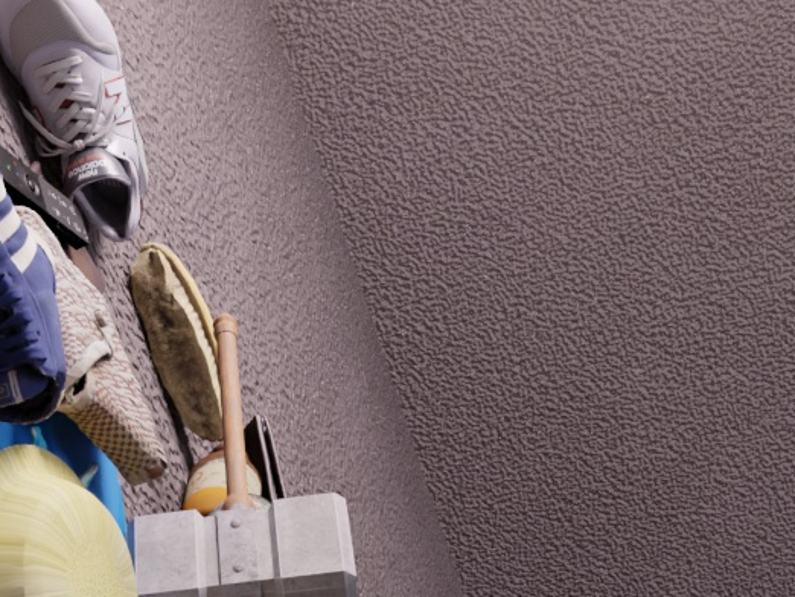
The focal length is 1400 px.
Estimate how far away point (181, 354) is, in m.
1.265
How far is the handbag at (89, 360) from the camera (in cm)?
95.5
